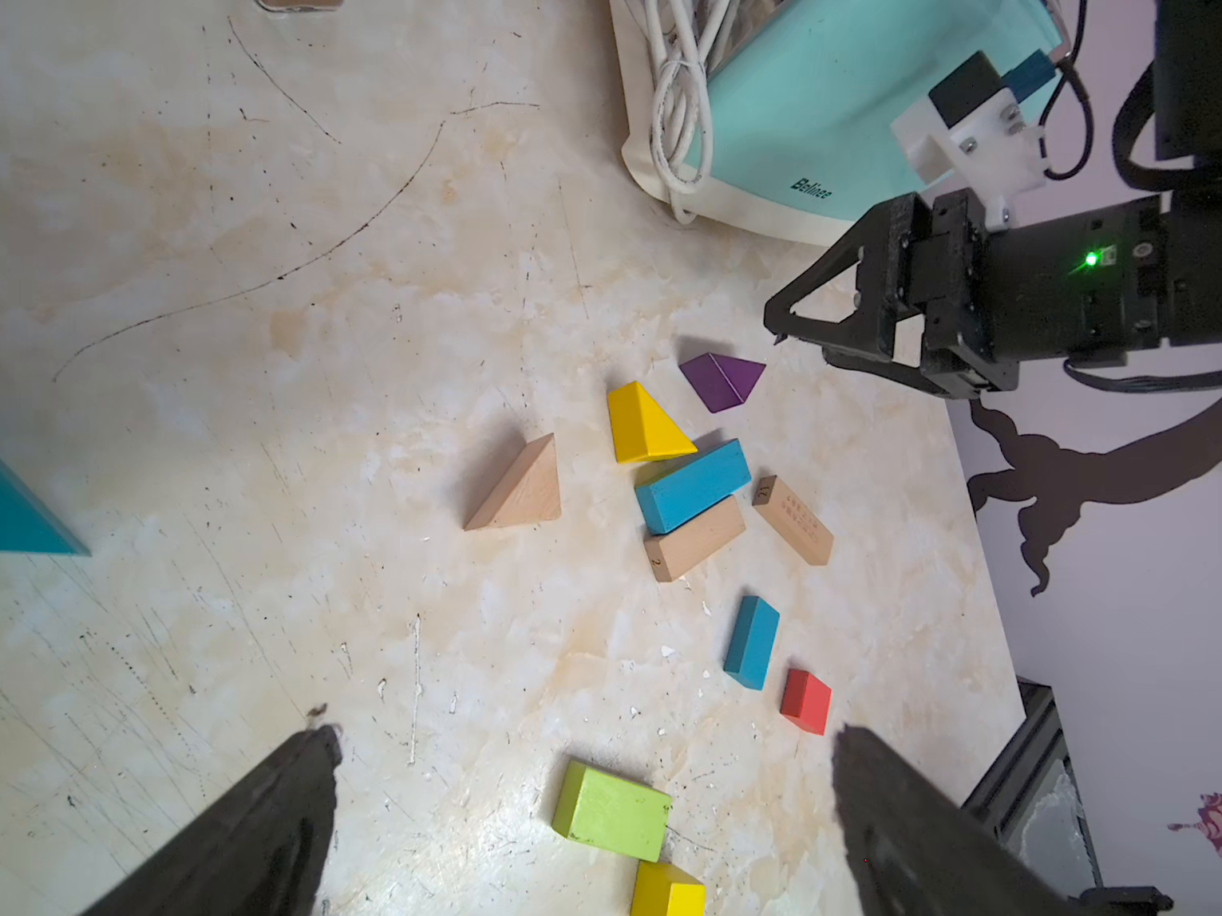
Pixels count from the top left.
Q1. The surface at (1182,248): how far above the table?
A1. 22.5 cm

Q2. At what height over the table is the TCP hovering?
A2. 16.3 cm

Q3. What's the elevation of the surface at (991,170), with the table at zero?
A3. 17.2 cm

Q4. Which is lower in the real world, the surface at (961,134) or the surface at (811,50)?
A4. The surface at (811,50)

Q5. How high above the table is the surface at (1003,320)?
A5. 17.0 cm

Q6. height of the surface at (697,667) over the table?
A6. 0.0 cm

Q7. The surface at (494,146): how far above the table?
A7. 0.0 cm

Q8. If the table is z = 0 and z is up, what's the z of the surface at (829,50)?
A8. 13.1 cm

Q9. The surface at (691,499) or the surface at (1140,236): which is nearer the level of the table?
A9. The surface at (691,499)

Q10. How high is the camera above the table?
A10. 25.0 cm

